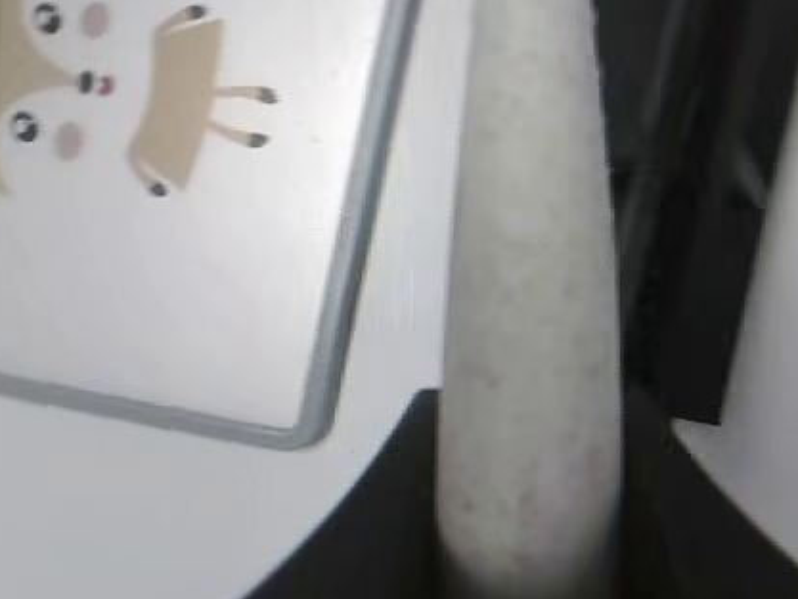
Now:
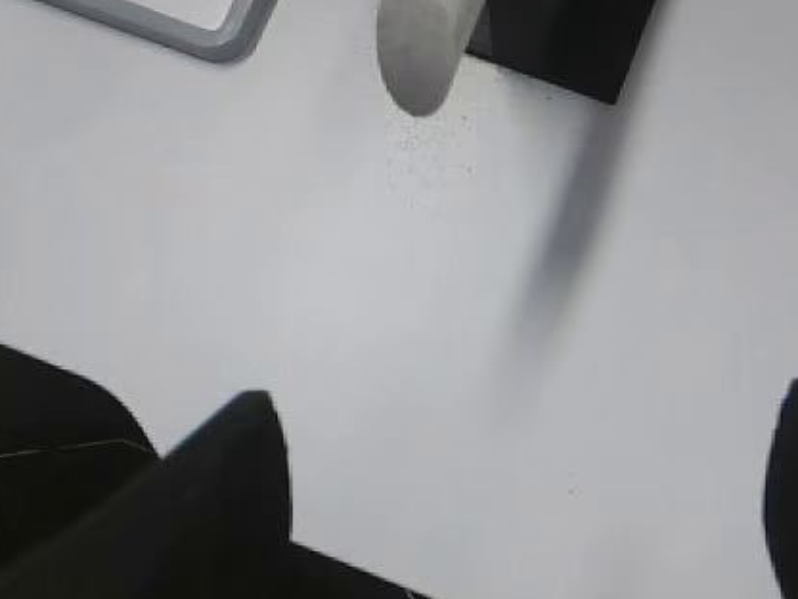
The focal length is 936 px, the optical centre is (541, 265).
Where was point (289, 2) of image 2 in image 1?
[347, 365]
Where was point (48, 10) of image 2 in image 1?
[104, 417]
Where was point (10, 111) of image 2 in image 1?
[99, 531]
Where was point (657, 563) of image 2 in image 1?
out of view
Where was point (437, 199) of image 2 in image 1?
hidden
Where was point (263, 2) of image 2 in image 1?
[321, 376]
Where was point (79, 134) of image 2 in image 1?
[173, 543]
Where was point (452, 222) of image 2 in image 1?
hidden
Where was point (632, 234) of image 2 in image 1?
hidden
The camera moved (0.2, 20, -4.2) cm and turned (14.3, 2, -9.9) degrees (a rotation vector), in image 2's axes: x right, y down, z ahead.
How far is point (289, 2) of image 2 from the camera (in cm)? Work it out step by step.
In image 1: (347, 365)
Lens distortion: small
Corrected for the turn = (347, 365) rotated by (-14.3, -2, 9.9) degrees = (264, 572)
Parallax in y = 572 - 2 = 570 px
Pixels from centre = 572 - 265 = 307 px
Depth = (focal length × move down - pixels from centre × move ahead) / parallax = (936 × 20 - 307 × (-4.2)) / 570 = (18720 - (-1289.4)) / 570 = 20009.4 / 570 = 35.1 cm
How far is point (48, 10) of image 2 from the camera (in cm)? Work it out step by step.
In image 1: (104, 417)
Lens distortion: small
Corrected for the turn = (104, 417) rotated by (-14.3, -2, 9.9) degrees = (-10, 586)
Parallax in y = 586 - 10 = 576 px
Pixels from centre = 586 - 265 = 321 px
Depth = (focal length × move down - pixels from centre × move ahead) / parallax = (936 × 20 - 321 × (-4.2)) / 576 = (18720 - (-1348.2)) / 576 = 20068.2 / 576 = 34.8 cm
